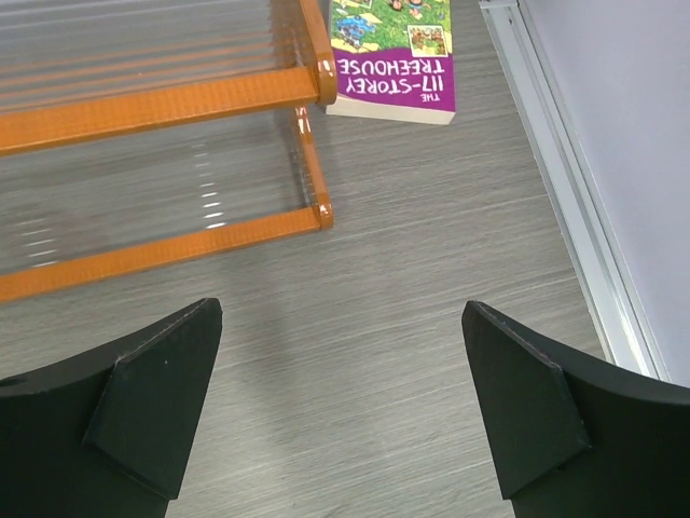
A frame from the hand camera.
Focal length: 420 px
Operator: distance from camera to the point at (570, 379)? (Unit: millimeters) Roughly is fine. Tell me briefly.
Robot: Looks like 80 millimeters.
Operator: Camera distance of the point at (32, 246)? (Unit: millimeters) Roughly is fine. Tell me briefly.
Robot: Maybe 354 millimeters.
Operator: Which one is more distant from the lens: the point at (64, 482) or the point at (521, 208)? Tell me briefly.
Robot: The more distant is the point at (521, 208).
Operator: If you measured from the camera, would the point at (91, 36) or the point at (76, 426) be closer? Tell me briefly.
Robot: The point at (76, 426) is nearer.
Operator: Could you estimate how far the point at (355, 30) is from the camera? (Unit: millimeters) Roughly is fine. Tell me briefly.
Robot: Close to 423 millimeters.
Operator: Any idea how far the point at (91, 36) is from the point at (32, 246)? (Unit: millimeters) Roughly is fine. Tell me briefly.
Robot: Straight line: 209 millimeters.
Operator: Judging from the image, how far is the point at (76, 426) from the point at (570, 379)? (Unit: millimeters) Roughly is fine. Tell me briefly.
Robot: My estimate is 90 millimeters.
